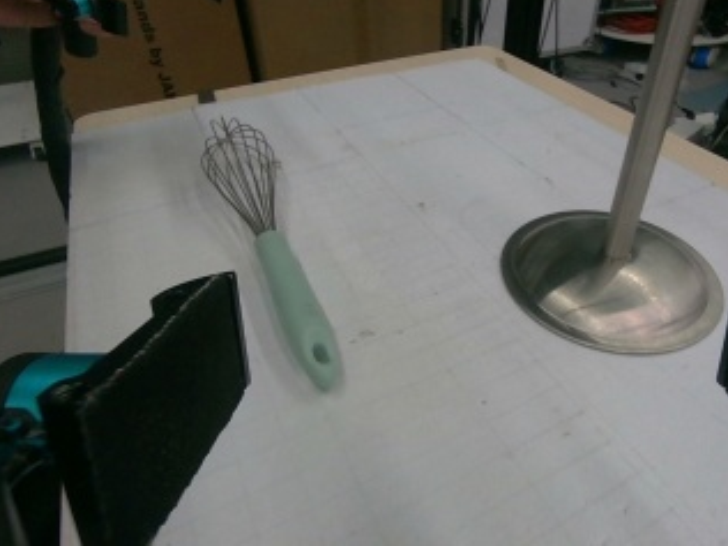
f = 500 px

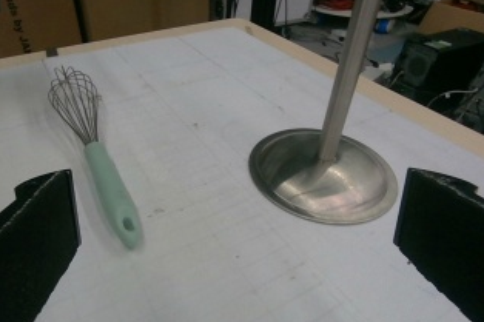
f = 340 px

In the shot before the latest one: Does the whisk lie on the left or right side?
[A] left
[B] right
A
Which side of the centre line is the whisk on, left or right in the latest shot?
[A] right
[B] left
B
